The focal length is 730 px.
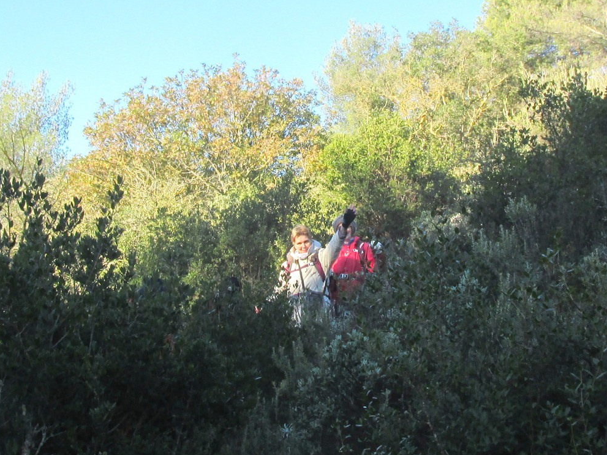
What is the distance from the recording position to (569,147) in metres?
6.90

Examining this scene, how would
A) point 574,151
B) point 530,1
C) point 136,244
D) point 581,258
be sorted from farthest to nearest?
point 530,1 → point 136,244 → point 574,151 → point 581,258

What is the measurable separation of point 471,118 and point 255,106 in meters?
8.00

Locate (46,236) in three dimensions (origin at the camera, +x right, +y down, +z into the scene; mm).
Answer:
(-1210, 45, 3421)

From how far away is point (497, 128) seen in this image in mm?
22165

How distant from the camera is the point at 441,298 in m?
3.61

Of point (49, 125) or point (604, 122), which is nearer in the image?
point (604, 122)

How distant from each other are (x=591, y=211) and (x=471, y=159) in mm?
3383

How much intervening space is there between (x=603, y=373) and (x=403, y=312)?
0.97m

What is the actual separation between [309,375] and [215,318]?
651 millimetres

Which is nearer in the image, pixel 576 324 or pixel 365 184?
pixel 576 324

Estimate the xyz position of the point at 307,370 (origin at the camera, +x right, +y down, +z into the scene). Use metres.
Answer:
(0.03, 0.85, 4.34)

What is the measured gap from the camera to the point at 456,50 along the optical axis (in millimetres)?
32967

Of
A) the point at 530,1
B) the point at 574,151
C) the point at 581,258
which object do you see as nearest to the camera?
the point at 581,258

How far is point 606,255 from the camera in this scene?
4.69 meters

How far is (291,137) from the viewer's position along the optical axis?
2753cm

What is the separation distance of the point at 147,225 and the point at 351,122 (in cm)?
2759

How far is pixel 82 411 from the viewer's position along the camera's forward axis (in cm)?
287

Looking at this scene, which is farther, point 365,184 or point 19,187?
point 365,184

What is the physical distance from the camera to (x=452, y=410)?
299 cm

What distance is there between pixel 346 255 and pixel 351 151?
8.86 m

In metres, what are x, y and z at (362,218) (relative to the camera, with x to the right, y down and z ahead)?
(1.12, -0.17, 13.90)

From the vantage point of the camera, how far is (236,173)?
947 inches
